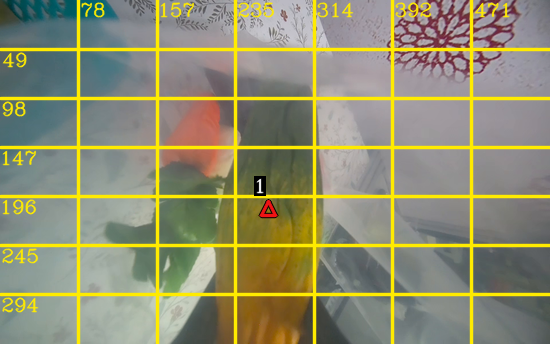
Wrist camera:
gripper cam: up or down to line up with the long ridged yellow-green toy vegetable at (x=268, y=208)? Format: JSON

{"value": "up"}

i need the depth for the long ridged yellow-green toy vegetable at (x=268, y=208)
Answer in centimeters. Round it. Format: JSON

{"value_cm": 7}

